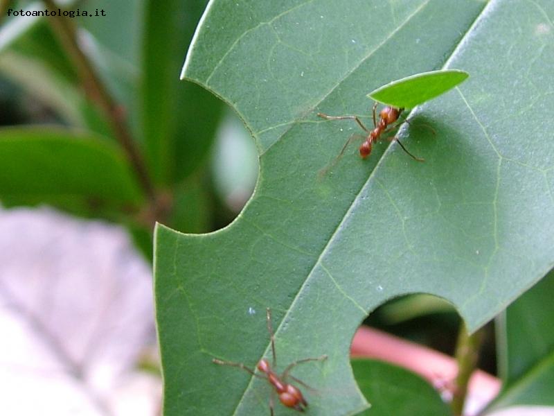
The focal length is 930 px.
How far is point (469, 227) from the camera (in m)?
0.10
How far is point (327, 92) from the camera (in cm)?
10.2
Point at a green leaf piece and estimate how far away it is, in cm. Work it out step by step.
Pixel: (417, 88)
Edges: (370, 98), (469, 74)
Apparent span = √((469 − 370)² + (98 − 74)²) = 102 px
Real span ≈ 1.1 cm
Depth = focal length × real span / apparent span = 930 × 1.1 / 102 = 10.0 cm
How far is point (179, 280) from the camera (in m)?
0.10
